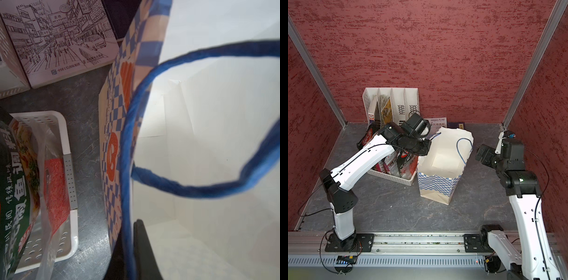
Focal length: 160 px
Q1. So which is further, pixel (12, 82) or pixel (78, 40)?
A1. pixel (78, 40)

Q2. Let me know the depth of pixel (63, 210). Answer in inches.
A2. 9.0 in

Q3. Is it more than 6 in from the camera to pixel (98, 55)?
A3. yes

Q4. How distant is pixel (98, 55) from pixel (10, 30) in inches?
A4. 6.4 in

